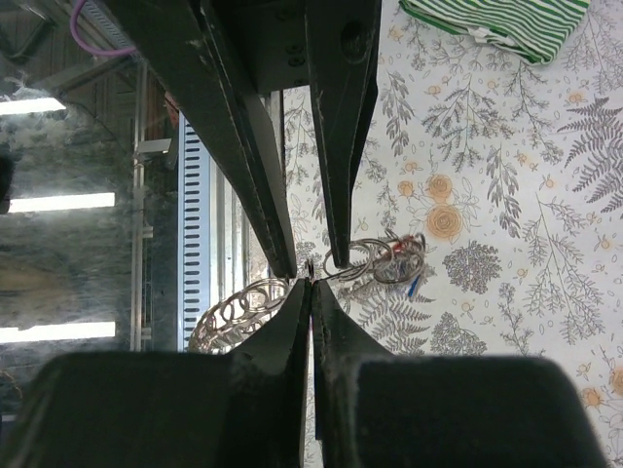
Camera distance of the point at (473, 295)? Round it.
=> Depth: 42 centimeters.
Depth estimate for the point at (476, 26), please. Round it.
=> 44 centimeters.
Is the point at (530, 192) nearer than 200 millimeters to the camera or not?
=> No.
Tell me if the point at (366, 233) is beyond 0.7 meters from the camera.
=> No.
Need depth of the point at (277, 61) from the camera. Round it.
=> It's roughly 14 centimeters from the lens.
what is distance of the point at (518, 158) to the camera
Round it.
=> It's 44 centimeters away.
